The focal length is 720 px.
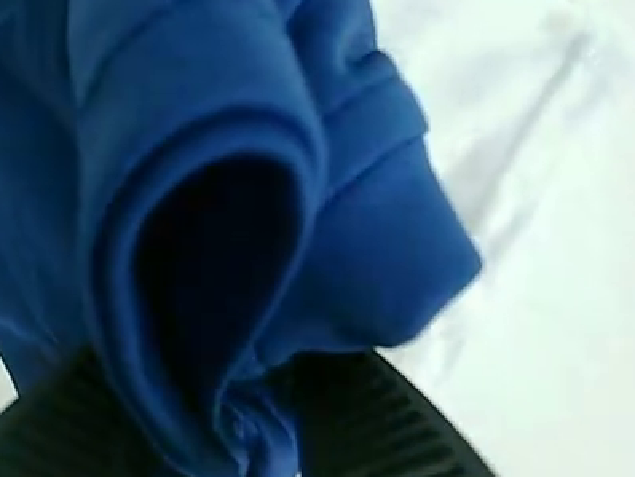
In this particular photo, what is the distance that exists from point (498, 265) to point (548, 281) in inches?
1.07

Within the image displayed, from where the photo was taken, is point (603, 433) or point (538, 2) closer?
point (538, 2)

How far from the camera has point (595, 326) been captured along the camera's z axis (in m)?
0.287

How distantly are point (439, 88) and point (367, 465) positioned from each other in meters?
0.164

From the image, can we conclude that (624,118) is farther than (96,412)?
Yes

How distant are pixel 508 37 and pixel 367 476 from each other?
180 mm

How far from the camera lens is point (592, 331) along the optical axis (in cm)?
28.7

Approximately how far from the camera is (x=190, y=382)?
0.363 ft

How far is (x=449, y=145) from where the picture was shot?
0.240 metres

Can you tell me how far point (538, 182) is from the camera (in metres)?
0.255

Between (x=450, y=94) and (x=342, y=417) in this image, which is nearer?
(x=342, y=417)

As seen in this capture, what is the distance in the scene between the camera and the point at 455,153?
0.791ft

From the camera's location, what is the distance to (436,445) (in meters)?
0.094

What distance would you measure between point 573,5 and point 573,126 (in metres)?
0.040

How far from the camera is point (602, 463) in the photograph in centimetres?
30.8

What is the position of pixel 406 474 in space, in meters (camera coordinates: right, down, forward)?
(0.011, 0.028, 0.089)

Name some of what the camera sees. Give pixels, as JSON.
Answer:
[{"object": "blue shirt", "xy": [203, 83]}]

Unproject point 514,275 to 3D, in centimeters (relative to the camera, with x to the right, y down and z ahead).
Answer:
(7.0, 1.3, 26.5)
